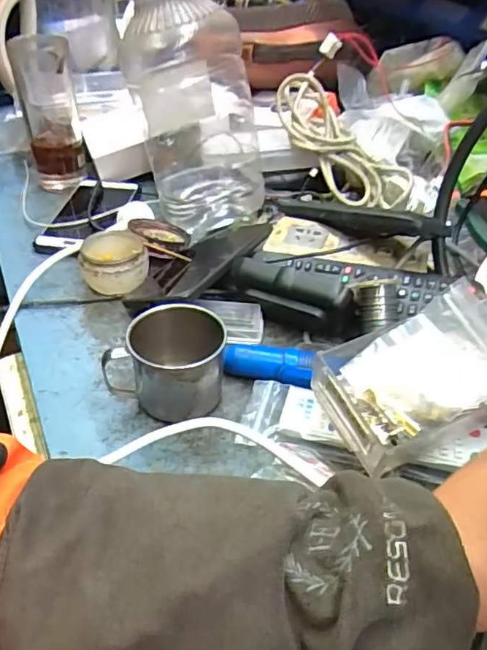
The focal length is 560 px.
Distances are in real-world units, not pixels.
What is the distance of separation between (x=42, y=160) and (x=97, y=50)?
1.372 ft

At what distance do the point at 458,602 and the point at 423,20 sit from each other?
2.837 feet

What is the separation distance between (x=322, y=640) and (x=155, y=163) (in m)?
0.62

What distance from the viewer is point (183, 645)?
0.677 ft

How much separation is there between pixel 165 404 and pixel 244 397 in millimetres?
67

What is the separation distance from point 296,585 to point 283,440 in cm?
16.7

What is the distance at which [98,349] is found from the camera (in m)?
0.47

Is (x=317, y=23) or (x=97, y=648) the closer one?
(x=97, y=648)

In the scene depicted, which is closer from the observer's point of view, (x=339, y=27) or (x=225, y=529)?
(x=225, y=529)

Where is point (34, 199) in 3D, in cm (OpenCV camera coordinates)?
(-26.0, -15.2, 70.6)

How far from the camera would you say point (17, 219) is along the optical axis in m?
0.64

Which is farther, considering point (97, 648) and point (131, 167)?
point (131, 167)

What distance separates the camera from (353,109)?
732mm

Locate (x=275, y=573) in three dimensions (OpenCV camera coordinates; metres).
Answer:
(0.013, 0.099, 0.211)

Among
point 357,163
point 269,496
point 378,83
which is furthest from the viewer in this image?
point 378,83

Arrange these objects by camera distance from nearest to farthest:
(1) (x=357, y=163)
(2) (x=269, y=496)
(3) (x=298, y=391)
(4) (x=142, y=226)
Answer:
(2) (x=269, y=496), (3) (x=298, y=391), (4) (x=142, y=226), (1) (x=357, y=163)

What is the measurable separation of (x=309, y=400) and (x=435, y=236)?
0.667 ft

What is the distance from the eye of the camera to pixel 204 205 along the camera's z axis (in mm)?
614

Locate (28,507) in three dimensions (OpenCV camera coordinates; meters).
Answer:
(-0.099, 0.084, 0.242)

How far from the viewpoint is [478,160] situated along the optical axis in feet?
2.34

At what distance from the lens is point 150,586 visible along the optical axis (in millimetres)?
215

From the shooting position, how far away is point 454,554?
0.21m

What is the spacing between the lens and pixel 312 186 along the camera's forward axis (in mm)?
695
